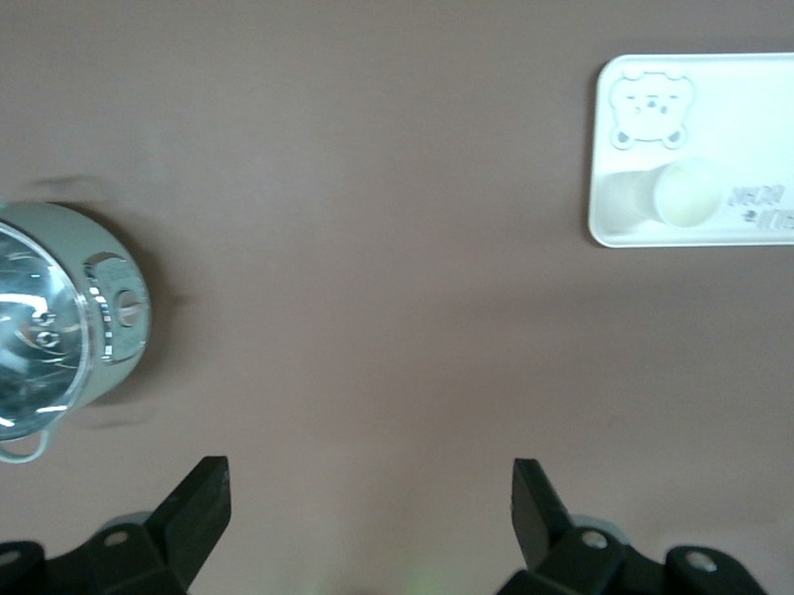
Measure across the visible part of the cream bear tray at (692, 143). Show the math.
Physical size ≈ 22.2 cm
Edges: (691, 55), (691, 244)
Size in pixels = 244 - 55 = 189 px
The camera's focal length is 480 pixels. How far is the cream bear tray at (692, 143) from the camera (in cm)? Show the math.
Distance from the camera = focal length · physical size / size in pixels = 480 · 22.2 / 189 = 56.4 cm
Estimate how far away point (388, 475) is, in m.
0.666
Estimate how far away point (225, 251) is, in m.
0.597
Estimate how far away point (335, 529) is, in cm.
68.3
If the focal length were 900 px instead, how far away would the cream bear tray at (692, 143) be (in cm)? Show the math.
Distance from the camera = focal length · physical size / size in pixels = 900 · 22.2 / 189 = 105.7 cm
